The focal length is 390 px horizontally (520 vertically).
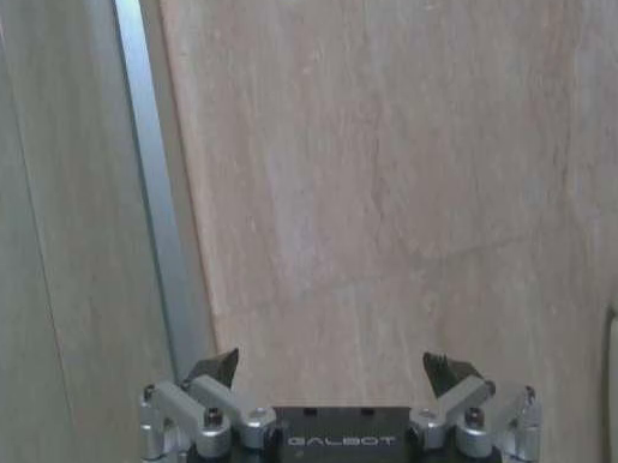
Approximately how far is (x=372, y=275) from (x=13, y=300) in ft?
1.125

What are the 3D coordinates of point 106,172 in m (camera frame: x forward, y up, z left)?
(0.380, 0.043, 0.196)

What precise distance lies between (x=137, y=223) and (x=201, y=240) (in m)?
0.058

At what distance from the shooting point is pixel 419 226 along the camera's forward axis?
1.178 feet

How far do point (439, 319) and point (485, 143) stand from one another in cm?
13.0

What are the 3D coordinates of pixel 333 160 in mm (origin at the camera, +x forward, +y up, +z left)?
(366, 50, -22)

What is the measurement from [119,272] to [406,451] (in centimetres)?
34.6

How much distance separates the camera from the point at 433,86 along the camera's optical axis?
1.191 ft

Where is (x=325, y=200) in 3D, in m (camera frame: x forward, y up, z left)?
(0.365, 0.021, -0.015)

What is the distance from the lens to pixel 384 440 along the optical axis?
111 millimetres

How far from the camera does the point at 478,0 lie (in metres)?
0.363

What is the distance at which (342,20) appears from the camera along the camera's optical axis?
36.9 centimetres

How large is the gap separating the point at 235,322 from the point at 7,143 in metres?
0.254

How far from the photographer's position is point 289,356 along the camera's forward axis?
361mm

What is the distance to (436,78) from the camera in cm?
36.3

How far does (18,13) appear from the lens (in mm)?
377

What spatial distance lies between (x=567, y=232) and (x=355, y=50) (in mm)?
233

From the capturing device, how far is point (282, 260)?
14.35 inches
